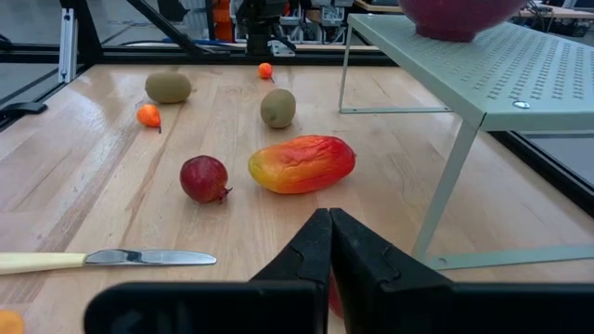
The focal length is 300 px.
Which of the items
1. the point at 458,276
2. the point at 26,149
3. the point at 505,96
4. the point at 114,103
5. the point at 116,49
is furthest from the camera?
the point at 116,49

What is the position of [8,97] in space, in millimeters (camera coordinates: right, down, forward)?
(-487, -117, 497)

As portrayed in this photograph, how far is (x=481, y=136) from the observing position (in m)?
0.477

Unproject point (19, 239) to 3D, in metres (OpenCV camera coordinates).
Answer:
(-0.257, 0.067, 0.272)

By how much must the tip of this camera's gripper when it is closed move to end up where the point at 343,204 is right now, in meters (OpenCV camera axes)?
(0.039, 0.022, 0.223)

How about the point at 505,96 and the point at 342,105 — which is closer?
the point at 505,96

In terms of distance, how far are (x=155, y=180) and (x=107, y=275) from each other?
126 millimetres

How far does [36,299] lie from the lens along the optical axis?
0.750ft

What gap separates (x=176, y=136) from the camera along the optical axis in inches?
17.03

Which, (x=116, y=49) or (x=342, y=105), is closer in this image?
(x=342, y=105)

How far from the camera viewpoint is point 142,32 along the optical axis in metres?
3.180

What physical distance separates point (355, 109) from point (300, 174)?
253mm

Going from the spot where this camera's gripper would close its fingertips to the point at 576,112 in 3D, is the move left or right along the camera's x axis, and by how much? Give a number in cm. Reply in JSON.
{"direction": "right", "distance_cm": 16.2}

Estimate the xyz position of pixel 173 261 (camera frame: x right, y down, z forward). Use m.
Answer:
(-0.111, 0.082, 0.261)

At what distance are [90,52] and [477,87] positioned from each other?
29.64 inches

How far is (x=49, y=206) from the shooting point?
0.309 m

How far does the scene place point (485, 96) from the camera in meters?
0.196

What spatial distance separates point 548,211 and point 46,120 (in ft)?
2.276

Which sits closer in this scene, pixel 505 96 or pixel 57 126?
pixel 505 96

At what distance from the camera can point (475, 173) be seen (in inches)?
15.43

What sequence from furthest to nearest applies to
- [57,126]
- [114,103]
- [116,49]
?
[116,49] → [114,103] → [57,126]

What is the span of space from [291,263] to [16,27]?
4.089 metres

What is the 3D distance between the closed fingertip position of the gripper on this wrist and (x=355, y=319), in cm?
4.1

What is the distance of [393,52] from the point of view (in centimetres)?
28.9

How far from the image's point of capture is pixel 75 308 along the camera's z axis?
225 mm

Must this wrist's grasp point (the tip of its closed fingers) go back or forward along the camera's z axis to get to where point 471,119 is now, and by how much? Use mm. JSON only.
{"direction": "forward", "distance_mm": 76}

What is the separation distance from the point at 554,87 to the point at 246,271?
0.924 ft
